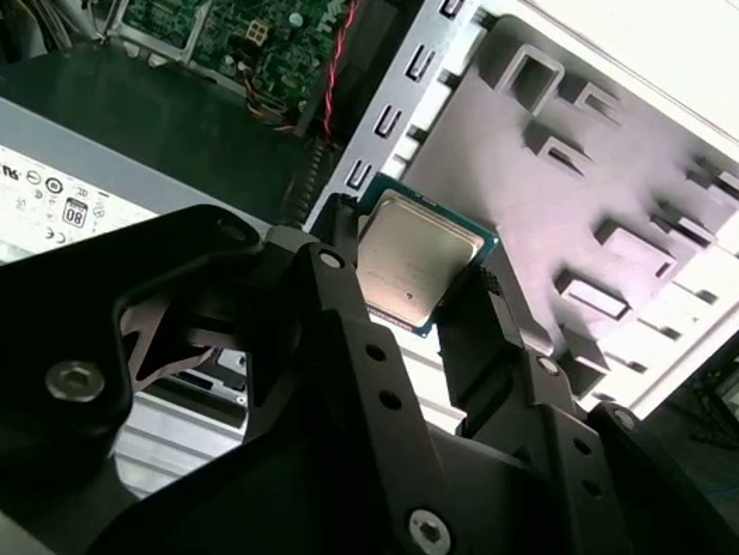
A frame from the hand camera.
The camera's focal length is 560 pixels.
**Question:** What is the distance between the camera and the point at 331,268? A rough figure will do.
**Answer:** 11 centimeters

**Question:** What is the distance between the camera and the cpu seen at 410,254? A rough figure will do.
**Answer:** 15 centimeters

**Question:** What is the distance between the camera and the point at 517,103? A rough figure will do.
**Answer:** 36 centimeters

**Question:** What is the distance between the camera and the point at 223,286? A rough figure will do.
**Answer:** 11 centimeters

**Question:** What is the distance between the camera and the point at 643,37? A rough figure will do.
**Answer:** 34 centimeters

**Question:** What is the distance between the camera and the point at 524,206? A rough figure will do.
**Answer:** 39 centimeters

